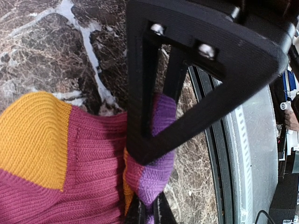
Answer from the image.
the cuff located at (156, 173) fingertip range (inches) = 1.0
